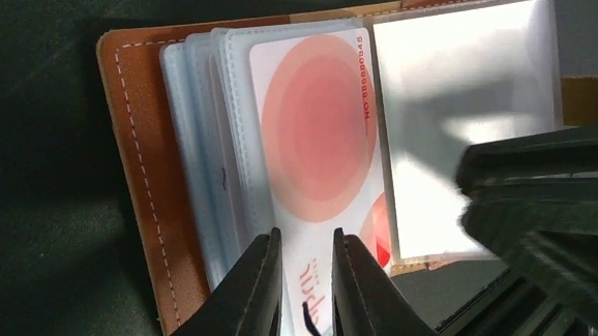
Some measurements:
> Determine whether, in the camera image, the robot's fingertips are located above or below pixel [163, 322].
Above.
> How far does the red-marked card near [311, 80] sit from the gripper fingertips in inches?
About 1.8 in.
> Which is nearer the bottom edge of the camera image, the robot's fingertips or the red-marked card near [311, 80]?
The robot's fingertips.
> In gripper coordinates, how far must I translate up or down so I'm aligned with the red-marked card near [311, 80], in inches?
1.2 in up.
